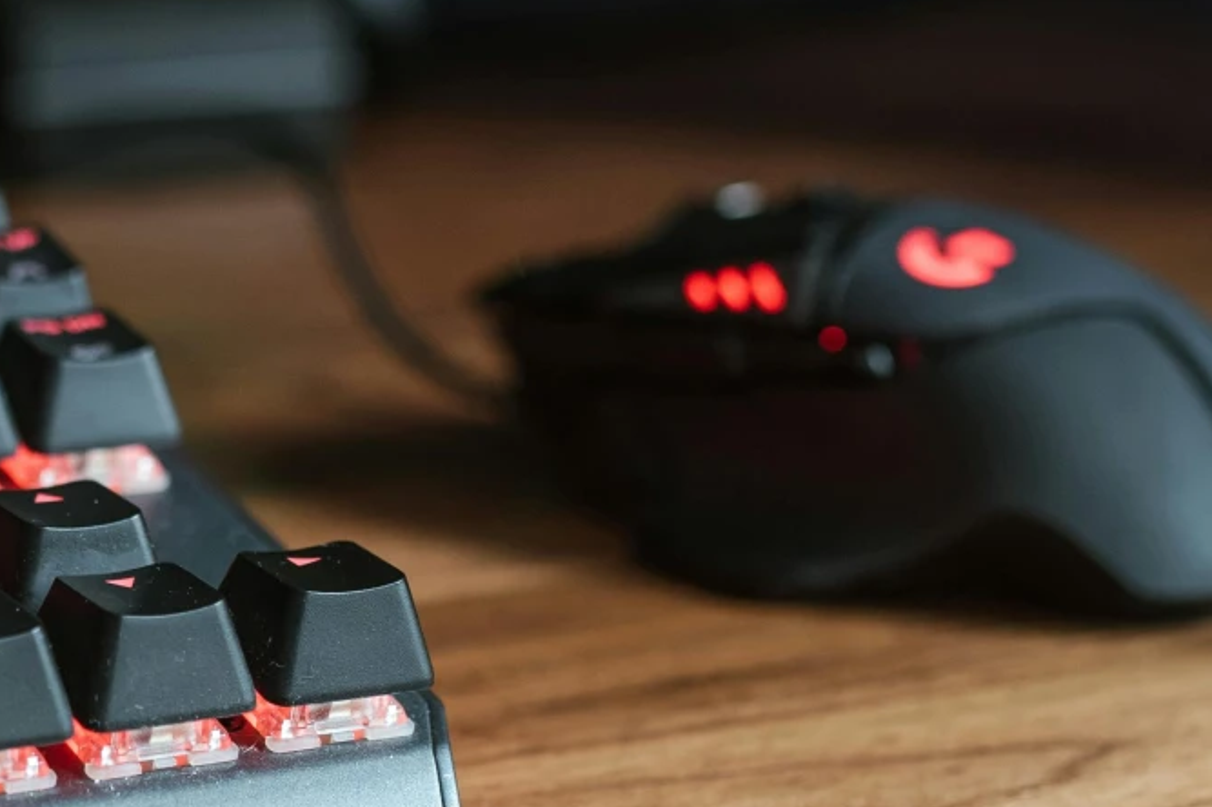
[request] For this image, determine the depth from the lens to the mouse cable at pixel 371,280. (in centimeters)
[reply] I'd say 74.0 cm.
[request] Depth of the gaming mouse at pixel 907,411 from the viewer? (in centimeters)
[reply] Somewhere near 60.1 cm.
